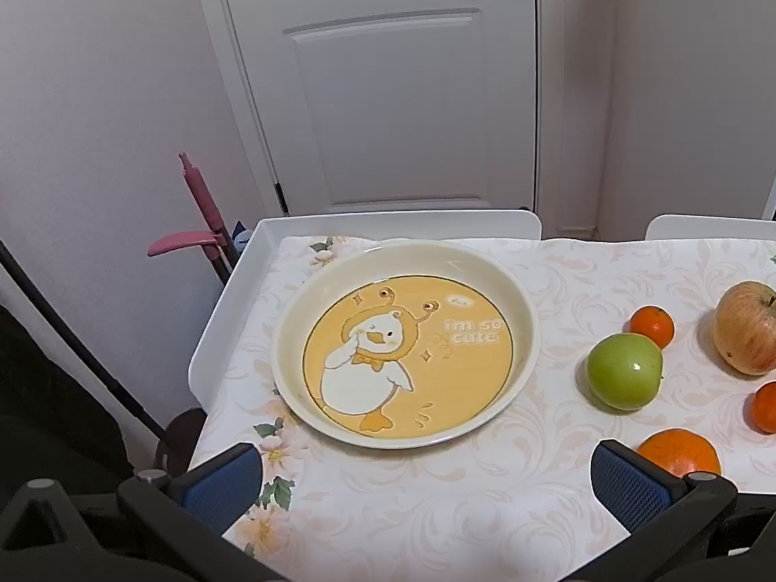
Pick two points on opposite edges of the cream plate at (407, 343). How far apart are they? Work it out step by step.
Actual size ≈ 19.7 cm
Edge pixels: (278, 390), (530, 301)
Size in the image = √((530 - 278)² + (390 - 301)²) = 267 px
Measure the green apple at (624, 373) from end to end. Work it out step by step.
Actual size ≈ 5.3 cm
Edge pixels: (624, 333), (624, 410)
Size in the image = 410 - 333 = 77 px
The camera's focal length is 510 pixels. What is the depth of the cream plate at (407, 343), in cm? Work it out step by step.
Depth = focal length · actual size / size in the image = 510 · 19.7 / 267 = 37.6 cm
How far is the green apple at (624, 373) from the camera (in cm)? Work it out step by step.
Depth = focal length · actual size / size in the image = 510 · 5.3 / 77 = 35.1 cm
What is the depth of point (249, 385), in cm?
38.1
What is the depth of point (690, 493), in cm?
8.8
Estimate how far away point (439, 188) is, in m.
1.434
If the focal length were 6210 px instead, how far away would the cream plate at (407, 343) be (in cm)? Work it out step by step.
Depth = focal length · actual size / size in the image = 6210 · 19.7 / 267 = 458.2 cm
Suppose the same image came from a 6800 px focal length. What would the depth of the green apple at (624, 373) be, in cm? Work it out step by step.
Depth = focal length · actual size / size in the image = 6800 · 5.3 / 77 = 468.1 cm
